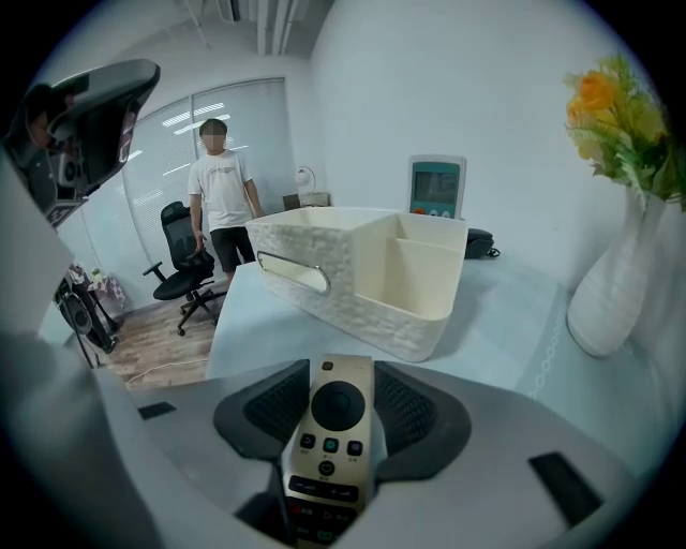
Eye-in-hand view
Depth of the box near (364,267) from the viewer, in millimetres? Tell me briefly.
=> 130 mm.
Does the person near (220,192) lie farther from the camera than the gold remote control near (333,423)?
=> yes
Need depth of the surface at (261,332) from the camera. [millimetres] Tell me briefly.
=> Close to 165 mm.
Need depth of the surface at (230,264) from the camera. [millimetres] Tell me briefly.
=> 1196 mm from the camera.
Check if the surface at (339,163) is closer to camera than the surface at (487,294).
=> no
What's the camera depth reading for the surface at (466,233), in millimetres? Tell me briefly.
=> Roughly 125 mm.
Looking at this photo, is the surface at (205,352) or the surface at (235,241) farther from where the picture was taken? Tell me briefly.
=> the surface at (235,241)
